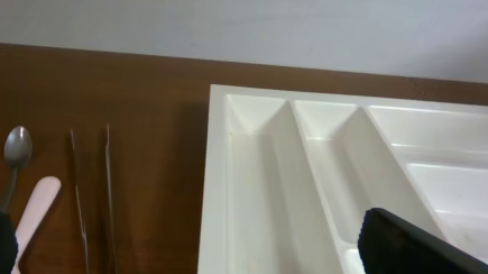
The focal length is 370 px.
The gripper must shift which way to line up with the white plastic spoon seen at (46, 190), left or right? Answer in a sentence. I'd say left.
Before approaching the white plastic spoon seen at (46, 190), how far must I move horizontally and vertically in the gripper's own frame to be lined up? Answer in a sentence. The alignment correction needed for the white plastic spoon seen at (46, 190) in the end effector's frame is 13.3cm left and 14.8cm down.
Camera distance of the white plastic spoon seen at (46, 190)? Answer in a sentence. The camera is 33.4cm from the white plastic spoon seen at (46, 190).
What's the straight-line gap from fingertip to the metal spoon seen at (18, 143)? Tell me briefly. roughly 32.9cm
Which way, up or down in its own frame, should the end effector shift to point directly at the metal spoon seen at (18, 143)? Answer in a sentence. In the end effector's frame, pointing straight at the metal spoon seen at (18, 143) requires the gripper to move down.
